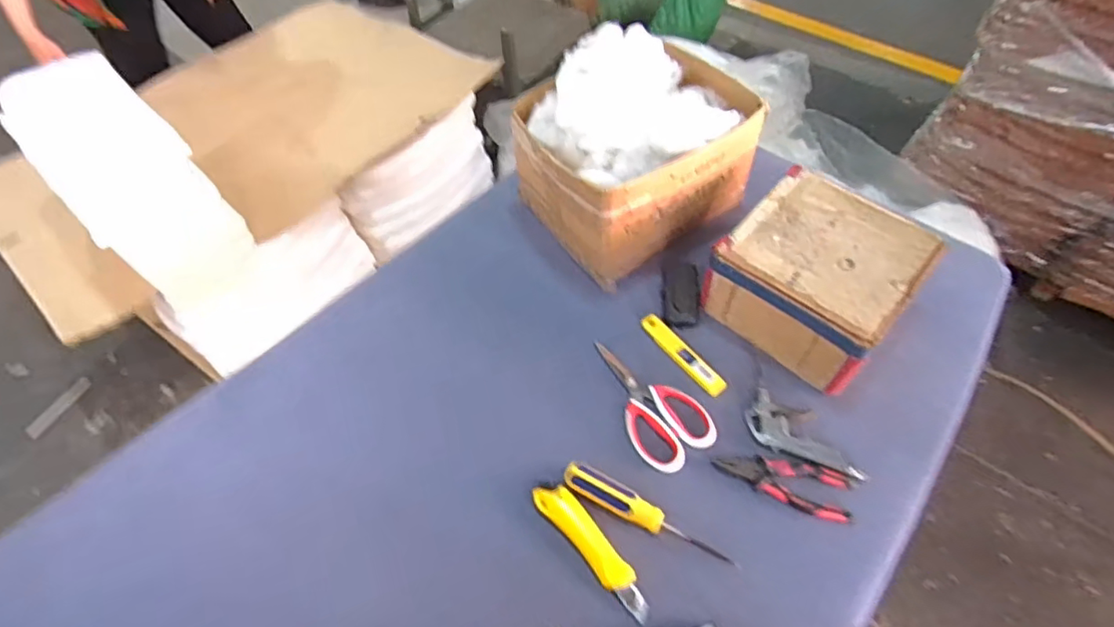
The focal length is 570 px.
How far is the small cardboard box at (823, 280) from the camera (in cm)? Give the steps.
Opposite edges: (865, 197), (761, 351)
Physical span parallel to the image plane ≈ 25.3 cm
Span in the image = √((865 - 761)² + (351 - 197)²) = 186 px
Depth = focal length · physical span / span in the image = 570 · 25.3 / 186 = 77.5 cm
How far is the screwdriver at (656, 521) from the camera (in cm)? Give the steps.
Opposite edges: (564, 471), (735, 564)
Physical span parallel to the image plane ≈ 21.9 cm
Span in the image = √((735 - 564)² + (564 - 471)²) = 195 px
Depth = focal length · physical span / span in the image = 570 · 21.9 / 195 = 64.0 cm
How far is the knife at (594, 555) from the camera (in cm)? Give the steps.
Opposite edges: (537, 486), (648, 616)
Physical span parallel to the image plane ≈ 19.0 cm
Span in the image = √((648 - 537)² + (616 - 486)²) = 171 px
Depth = focal length · physical span / span in the image = 570 · 19.0 / 171 = 63.3 cm
